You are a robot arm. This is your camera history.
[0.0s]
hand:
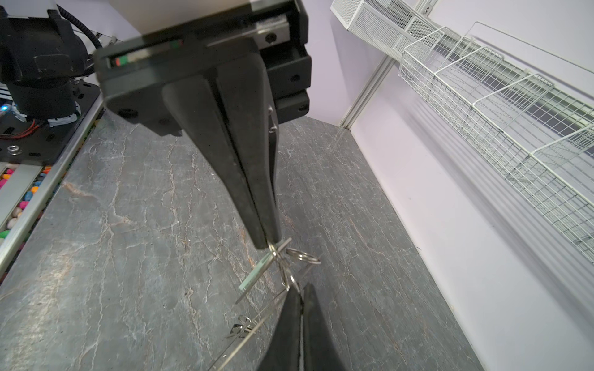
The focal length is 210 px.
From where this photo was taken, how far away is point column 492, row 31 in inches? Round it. 19 inches
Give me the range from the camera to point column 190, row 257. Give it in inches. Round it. 12 inches
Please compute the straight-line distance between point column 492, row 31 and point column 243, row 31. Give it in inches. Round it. 26 inches
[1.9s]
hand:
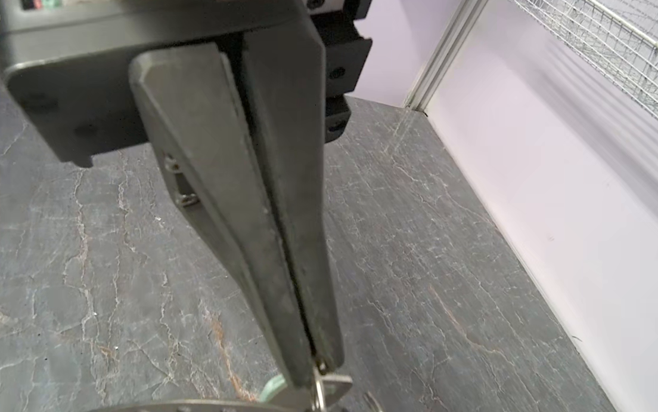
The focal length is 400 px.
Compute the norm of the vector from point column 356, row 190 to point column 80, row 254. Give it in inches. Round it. 14 inches
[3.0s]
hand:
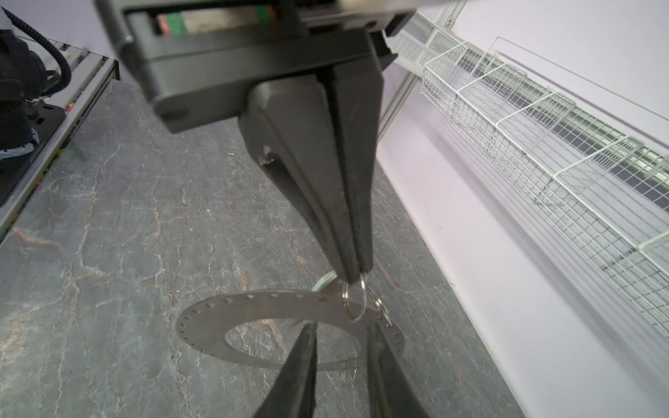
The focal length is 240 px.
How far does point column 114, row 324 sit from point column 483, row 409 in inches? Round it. 21 inches
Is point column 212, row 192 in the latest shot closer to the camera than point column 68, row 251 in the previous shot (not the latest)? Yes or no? no
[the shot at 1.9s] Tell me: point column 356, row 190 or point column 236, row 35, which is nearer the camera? point column 236, row 35
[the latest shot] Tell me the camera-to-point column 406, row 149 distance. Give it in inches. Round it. 30 inches
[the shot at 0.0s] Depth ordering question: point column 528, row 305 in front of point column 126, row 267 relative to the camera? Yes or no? no
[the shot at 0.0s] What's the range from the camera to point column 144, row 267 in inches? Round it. 11 inches
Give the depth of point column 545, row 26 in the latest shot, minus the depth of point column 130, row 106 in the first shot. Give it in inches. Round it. 15 inches
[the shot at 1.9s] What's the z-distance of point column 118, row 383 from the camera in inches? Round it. 12 inches
